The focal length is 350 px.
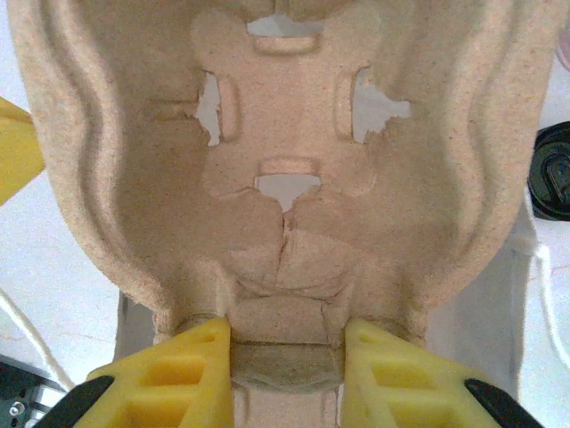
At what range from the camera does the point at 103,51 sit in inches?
2.84

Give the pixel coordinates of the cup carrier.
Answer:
(285,134)

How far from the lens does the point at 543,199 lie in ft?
1.074

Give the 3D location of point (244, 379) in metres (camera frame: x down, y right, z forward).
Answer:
(0.041, -0.010, 0.087)

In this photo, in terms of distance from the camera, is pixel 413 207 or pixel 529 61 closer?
pixel 529 61

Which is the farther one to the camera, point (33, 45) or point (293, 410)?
point (293, 410)

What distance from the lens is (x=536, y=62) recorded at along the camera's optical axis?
0.065 meters

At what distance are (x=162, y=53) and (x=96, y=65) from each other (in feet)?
0.064

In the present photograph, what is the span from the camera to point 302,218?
9.7 centimetres

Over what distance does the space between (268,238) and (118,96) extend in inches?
1.91

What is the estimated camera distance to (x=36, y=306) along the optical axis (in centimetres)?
39.2

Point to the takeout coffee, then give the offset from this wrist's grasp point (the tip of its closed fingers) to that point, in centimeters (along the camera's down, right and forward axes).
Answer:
(554, 179), offset (-6.6, 25.5, 23.4)

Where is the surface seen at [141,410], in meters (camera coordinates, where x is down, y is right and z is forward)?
(0.034, -0.025, 0.060)

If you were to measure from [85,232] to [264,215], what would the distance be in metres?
0.046

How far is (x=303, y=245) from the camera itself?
92 millimetres

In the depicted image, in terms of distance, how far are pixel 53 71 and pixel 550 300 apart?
17.52 inches

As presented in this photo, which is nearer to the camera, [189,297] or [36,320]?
[189,297]

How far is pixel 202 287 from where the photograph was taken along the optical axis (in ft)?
0.307

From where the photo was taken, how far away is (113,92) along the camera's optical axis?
7.4 cm
